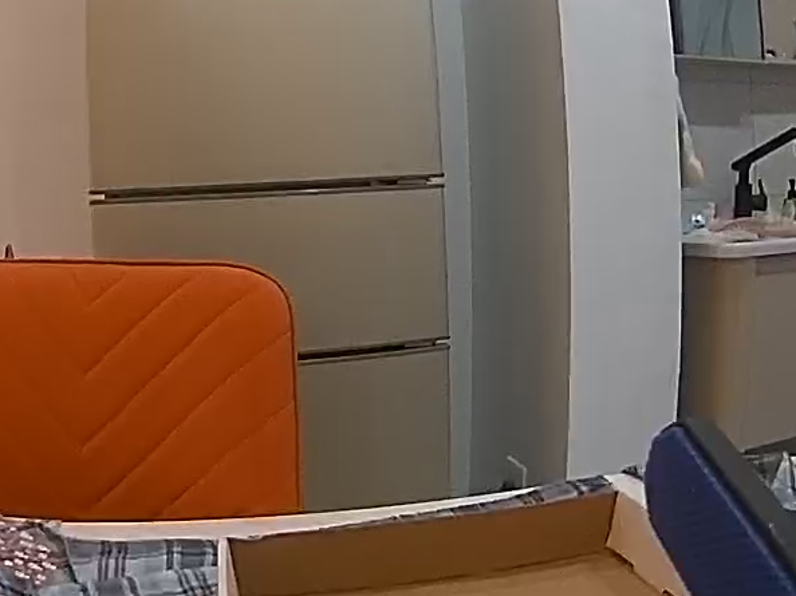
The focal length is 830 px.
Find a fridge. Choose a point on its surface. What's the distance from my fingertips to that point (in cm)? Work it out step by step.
Where the fingertips would meet: at (291, 394), depth ≈ 13.1 cm
Fridge: at (264, 75), depth ≈ 118.2 cm
Forward = object depth - fingertip depth = 118.2 - 13.1 = 105.1 cm
Right of the fingertips ≈ -4.0 cm
Down from the fingertips ≈ -18.5 cm
Straight-line distance = √(forward² + right² + down²) = √(105.1² + (-4.0)² + (-18.5)²) = 106.8 cm
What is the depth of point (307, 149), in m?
1.190
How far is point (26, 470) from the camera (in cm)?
63.5
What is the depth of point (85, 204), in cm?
162.9
